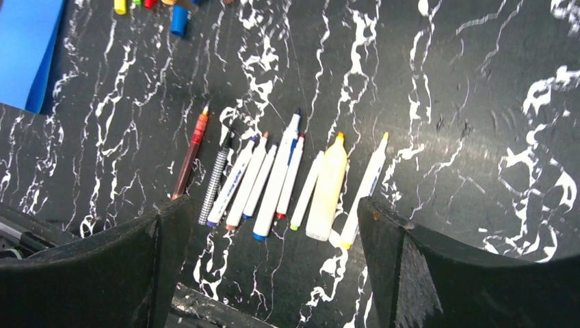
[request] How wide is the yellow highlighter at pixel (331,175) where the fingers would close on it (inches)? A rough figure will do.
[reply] Maybe 1 inch.
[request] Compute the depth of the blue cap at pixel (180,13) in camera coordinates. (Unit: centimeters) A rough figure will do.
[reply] About 36 centimeters.
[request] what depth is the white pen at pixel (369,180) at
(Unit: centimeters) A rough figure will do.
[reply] Its depth is about 27 centimeters.
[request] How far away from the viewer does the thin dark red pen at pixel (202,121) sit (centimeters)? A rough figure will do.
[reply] Depth: 34 centimeters.
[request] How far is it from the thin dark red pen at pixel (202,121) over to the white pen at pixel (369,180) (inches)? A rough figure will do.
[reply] They're about 8 inches apart.
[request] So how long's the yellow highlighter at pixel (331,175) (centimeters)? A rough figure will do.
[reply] Somewhere around 10 centimeters.
